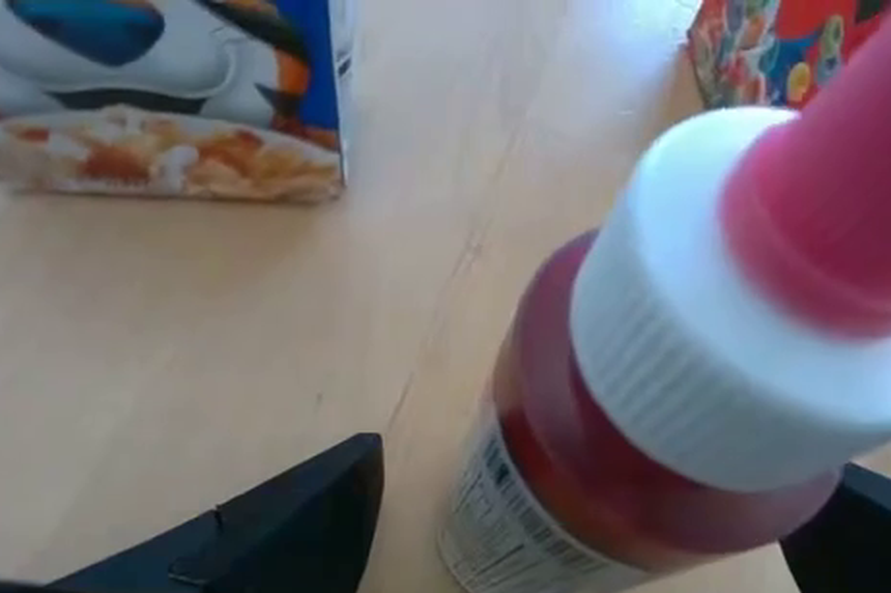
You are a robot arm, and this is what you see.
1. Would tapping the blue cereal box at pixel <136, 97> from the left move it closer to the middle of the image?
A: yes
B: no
A
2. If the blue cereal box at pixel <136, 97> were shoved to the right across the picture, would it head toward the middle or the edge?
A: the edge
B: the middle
B
